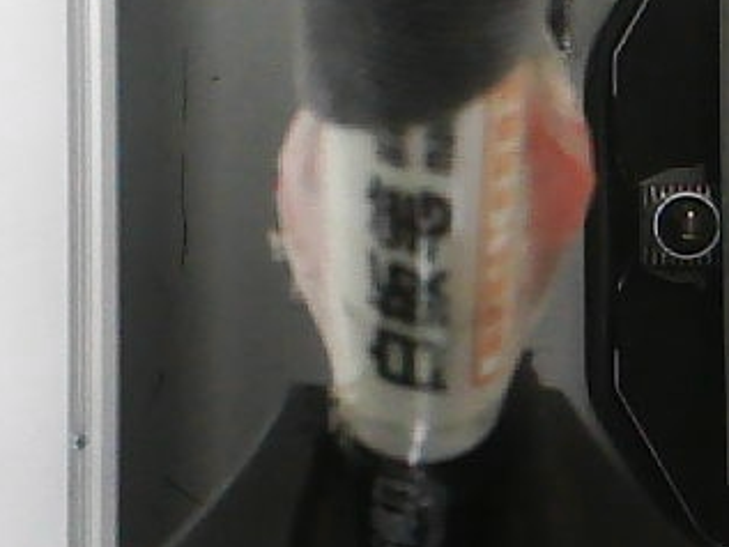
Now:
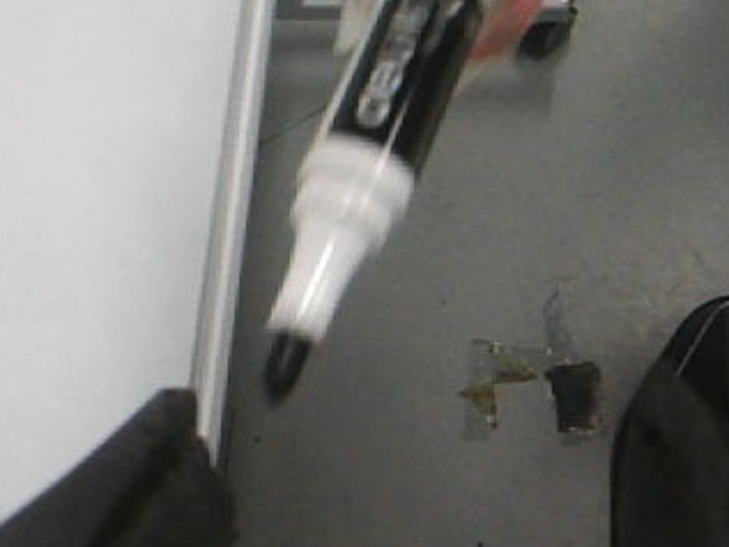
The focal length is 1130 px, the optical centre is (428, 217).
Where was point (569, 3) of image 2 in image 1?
out of view
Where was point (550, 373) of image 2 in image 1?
out of view
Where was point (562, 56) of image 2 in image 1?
out of view
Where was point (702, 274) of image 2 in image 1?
out of view
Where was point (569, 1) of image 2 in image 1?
out of view
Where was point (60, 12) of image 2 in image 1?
out of view
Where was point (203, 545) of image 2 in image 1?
on the gripper
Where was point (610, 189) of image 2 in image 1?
out of view
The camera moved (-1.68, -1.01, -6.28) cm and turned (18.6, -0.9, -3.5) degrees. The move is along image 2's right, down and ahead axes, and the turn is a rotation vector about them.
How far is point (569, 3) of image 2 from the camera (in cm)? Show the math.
In image 1: out of view, so can't triangulate
Estimated depth ≈ 110.0 cm
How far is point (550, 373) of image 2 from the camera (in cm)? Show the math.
In image 1: out of view, so can't triangulate
Estimated depth ≈ 99.2 cm
